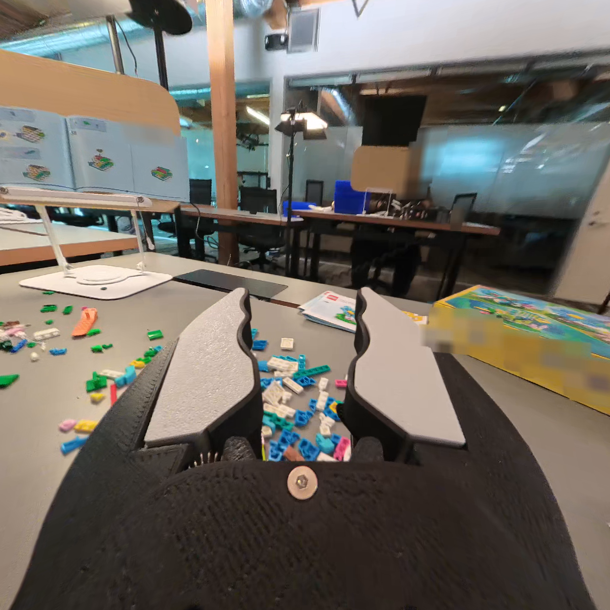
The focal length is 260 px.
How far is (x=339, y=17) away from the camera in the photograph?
118.04 inches

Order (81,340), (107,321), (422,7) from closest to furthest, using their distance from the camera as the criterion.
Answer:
(81,340) < (107,321) < (422,7)

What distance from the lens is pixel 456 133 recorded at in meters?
3.032

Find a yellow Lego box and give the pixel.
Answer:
(528,343)

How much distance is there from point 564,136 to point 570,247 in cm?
118.5

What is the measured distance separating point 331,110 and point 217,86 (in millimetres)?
1692

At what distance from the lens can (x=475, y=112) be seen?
2925 millimetres

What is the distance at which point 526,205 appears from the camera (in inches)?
119.11

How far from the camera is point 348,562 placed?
40mm

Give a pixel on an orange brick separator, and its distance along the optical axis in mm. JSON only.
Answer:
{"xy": [85, 321], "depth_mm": 361}

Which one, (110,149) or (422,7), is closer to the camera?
(110,149)

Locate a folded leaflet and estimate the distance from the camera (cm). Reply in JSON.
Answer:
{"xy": [330, 310], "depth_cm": 46.0}

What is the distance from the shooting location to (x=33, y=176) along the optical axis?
427 mm

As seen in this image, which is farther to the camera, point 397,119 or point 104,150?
point 397,119

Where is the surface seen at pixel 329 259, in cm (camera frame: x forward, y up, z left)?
(422.2, 75.2, -40.6)

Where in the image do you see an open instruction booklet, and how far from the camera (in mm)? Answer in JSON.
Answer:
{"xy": [99, 155], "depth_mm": 454}

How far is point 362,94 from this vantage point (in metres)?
3.426

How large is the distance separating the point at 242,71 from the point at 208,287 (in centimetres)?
442.7

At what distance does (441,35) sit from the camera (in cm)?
275.5

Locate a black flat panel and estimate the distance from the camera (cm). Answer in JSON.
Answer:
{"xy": [231, 280], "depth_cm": 60.6}

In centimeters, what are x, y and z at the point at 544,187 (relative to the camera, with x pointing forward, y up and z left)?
(291.9, 134.3, -273.0)

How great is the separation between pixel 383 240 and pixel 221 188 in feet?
6.786

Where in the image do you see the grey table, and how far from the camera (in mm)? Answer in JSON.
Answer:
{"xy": [39, 412], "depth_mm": 221}
